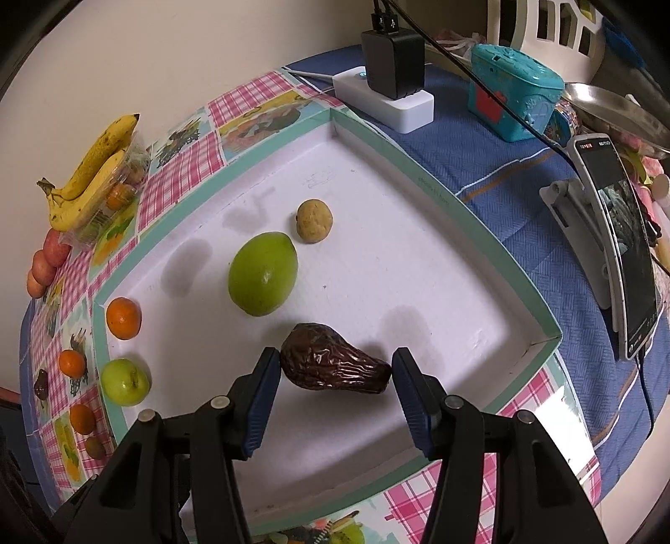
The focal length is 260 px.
(1) What is the distance between the camera and the surface at x=448, y=175? Give it in meters.
Solution: 0.17
(2) Please report the distance between the lens and the surface at x=498, y=346. Give it in meters.
Solution: 0.13
(3) Report the depth value at the surface at x=264, y=239. Give it in meters.
Solution: 0.14
(4) The surface at x=307, y=302 is how far from the surface at x=448, y=175? Give it in meters.
Solution: 0.14
(5) Which of these is closer to the viewer: the surface at x=491, y=265 or the surface at x=151, y=305?
Solution: surface at x=491, y=265
(6) Does the surface at x=307, y=302 lie farther from the camera than the surface at x=357, y=386?
Solution: Yes
(7) In the actual world, the surface at x=357, y=386 is how far from the surface at x=491, y=265? Give it in meters.
Solution: 0.10
